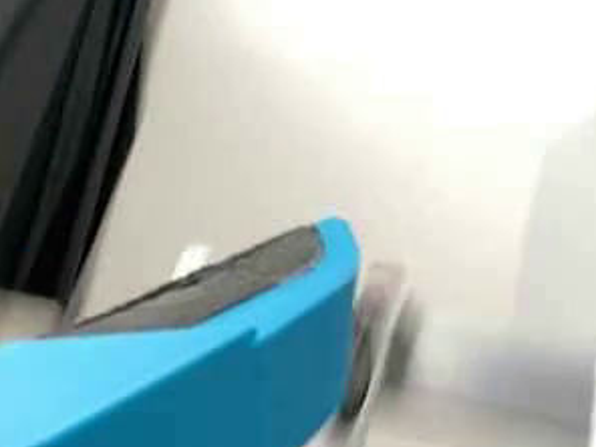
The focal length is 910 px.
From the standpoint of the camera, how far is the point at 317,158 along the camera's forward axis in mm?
1163

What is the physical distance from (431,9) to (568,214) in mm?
565

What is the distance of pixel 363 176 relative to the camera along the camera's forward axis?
1.139 metres

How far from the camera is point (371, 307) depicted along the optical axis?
49.8 centimetres

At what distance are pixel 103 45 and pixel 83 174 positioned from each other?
19.7 cm

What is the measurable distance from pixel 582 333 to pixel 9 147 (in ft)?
3.092

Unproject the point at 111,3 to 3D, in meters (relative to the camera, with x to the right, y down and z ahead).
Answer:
(-0.285, -0.336, 1.371)

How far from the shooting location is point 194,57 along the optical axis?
1250mm

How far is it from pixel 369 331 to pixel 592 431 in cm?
12.3

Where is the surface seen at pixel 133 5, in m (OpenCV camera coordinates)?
(-0.240, -0.318, 1.309)

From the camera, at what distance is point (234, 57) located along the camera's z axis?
48.42 inches

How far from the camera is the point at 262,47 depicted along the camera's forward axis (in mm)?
1219

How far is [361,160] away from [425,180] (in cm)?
8.7

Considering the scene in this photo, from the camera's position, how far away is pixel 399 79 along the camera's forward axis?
1147 millimetres

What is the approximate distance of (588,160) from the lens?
2.070 feet

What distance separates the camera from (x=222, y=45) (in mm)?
1240

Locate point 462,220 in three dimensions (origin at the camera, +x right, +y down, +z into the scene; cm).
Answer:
(19.7, -0.3, 109.0)

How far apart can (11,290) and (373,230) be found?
53.9cm
